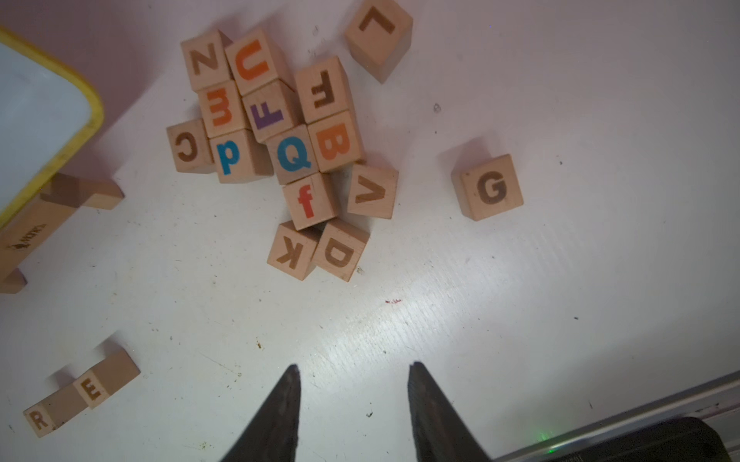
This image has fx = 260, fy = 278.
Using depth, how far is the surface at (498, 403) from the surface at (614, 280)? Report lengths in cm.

12.3cm.

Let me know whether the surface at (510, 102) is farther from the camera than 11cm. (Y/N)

Y.

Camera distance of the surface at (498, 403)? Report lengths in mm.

211mm.

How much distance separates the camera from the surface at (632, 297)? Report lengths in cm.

18.4cm.

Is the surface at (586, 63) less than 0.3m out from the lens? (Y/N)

Y.

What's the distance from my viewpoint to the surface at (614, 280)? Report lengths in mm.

184mm.

